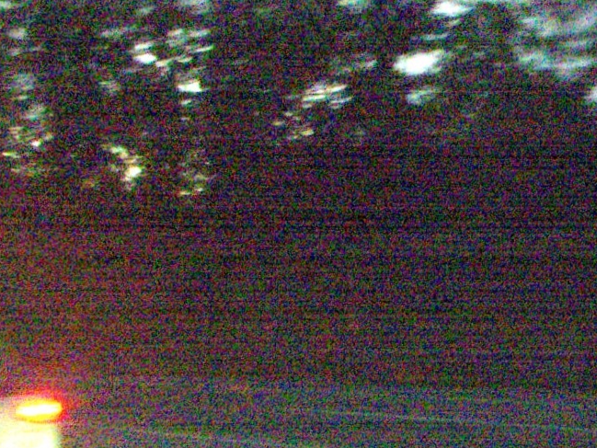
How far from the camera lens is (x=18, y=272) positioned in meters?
44.0

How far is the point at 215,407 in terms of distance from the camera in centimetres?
1640

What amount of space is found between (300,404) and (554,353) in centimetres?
710

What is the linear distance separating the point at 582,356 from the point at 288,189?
896 inches

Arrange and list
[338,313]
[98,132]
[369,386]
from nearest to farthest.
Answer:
[369,386], [338,313], [98,132]

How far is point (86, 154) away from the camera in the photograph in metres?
52.8

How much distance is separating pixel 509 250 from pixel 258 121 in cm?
1575

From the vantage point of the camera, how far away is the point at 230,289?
36.1 meters

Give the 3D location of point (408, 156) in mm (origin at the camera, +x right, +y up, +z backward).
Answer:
(4752, 2781, -38889)

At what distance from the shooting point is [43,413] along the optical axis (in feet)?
16.8

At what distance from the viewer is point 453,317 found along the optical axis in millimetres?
27197

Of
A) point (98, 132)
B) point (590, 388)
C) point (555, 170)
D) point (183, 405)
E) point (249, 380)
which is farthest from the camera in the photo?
point (98, 132)

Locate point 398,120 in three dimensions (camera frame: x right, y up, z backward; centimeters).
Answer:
(410, 401, -3699)

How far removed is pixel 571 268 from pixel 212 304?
14819mm

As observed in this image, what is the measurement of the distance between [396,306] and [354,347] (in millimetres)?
4769

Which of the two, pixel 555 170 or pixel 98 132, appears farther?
pixel 98 132

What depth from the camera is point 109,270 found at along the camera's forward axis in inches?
1624

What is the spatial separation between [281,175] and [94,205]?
36.3 ft

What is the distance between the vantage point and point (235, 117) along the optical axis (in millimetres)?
39611

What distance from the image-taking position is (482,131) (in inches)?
2427

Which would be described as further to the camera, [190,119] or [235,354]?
[190,119]

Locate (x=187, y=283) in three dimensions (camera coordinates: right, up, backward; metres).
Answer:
(-4.17, -2.27, -36.66)

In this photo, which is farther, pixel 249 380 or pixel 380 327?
pixel 380 327
